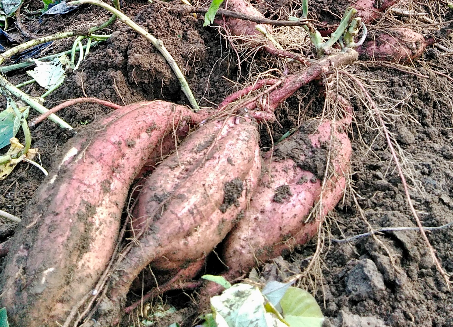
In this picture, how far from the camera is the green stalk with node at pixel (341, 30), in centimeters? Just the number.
58.3
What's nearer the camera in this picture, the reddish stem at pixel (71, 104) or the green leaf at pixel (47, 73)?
reddish stem
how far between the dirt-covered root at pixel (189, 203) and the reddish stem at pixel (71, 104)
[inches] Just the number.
5.8
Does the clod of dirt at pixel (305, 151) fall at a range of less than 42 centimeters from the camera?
no
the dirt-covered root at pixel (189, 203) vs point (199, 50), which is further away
point (199, 50)
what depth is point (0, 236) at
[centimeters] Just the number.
51.1
